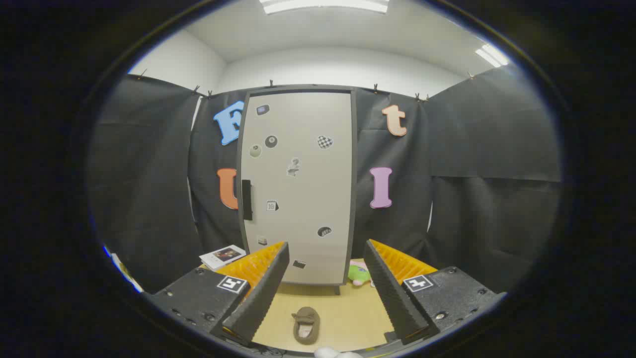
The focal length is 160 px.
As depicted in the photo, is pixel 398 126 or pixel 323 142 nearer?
pixel 323 142

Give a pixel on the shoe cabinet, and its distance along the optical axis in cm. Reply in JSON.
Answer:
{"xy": [297, 184], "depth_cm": 67.5}

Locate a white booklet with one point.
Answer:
[222,255]

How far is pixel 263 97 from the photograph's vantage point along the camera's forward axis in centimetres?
64.3

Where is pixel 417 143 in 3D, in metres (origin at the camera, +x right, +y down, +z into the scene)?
(0.970, -0.486, 1.408)

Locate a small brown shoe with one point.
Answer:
[305, 323]

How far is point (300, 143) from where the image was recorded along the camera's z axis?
2.169 ft

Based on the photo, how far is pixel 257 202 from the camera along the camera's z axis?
682 mm

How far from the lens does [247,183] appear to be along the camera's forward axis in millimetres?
669

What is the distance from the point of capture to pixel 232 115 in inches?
46.99

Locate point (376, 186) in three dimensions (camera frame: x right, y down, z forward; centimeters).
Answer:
(48.2, 0.7, 139.8)

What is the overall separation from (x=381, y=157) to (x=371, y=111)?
1.731 ft

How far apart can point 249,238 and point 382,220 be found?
3.854 ft

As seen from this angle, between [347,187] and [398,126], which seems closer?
[347,187]

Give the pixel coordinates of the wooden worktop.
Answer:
[347,313]

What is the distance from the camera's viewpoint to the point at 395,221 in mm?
1435

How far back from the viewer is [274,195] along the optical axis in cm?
68.0

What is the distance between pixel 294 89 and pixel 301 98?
7.2cm

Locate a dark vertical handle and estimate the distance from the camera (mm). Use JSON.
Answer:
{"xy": [246, 200], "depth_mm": 674}

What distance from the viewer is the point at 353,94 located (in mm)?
639

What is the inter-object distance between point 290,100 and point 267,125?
174 millimetres

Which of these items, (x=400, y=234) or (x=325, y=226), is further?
(x=400, y=234)
